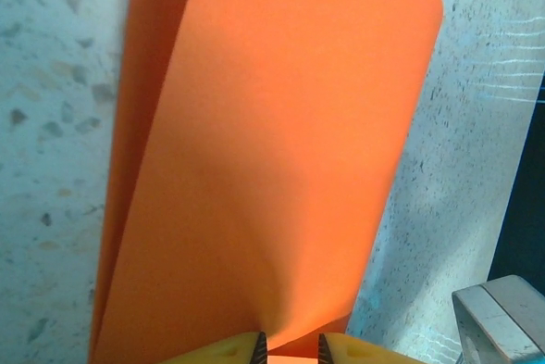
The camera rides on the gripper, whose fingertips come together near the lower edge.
required gripper move to reach the thin bright orange paper sheet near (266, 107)	Left by 0.5 centimeters, up by 6.0 centimeters and forward by 0.6 centimeters
